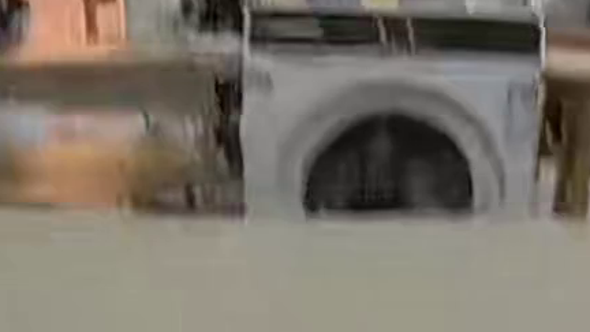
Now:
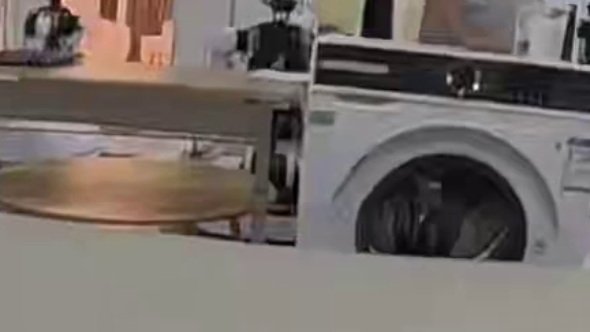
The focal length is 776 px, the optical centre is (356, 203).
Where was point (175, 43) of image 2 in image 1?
[128, 13]
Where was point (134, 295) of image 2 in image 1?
[76, 279]
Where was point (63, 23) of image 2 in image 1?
[11, 4]
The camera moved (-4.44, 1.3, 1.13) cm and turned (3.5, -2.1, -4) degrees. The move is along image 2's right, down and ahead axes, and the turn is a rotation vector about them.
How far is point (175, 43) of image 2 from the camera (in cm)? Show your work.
Same point in image 1: (128, 13)
Lens distortion: too large to triangulate
Depth by eye ~ 632.1 cm
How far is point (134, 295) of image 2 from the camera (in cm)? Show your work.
Same point in image 1: (76, 279)
Lens distortion: too large to triangulate
Depth by eye ~ 79.5 cm
